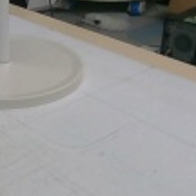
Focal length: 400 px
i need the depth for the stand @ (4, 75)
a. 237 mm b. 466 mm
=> b.
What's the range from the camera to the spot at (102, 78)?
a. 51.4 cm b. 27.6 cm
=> a.
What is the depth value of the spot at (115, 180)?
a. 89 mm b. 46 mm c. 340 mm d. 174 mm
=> c.
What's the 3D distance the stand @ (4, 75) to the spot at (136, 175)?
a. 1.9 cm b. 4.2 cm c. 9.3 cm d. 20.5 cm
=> d.
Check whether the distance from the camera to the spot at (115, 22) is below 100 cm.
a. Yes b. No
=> b.
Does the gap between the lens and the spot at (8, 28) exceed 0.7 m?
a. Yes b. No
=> b.
